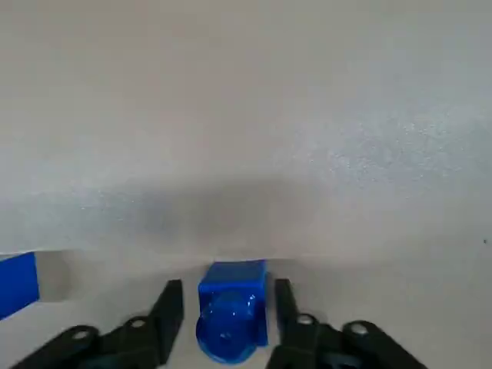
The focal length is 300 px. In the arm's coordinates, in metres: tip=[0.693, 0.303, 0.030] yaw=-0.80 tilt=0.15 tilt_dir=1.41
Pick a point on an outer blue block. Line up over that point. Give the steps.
Outer blue block: pixel (19, 288)
Going straight down, the gripper lands at: (230, 290)
Offset right in the image ≈ -0.127 m
Offset up in the image ≈ -0.004 m
Image right, in the arm's axes = (cos(yaw), sin(yaw)) = (cos(-0.80), sin(-0.80)) = (0.697, -0.717)
Image up, in the arm's axes = (-sin(yaw), cos(yaw)) = (0.717, 0.697)
Move = offset right * image right + offset up * image up = -0.127 * (0.697, -0.717) + (-0.004) * (0.717, 0.697) = (-0.091, 0.088) m
Goal = tip + move = (0.693, 0.303) + (-0.091, 0.088) = (0.602, 0.391) m
Distance to move = sqrt((-0.091)^2 + 0.088^2) = 0.127 m
Lined up before moving (within 0.02 m)? 0.127 >= 0.02, so no
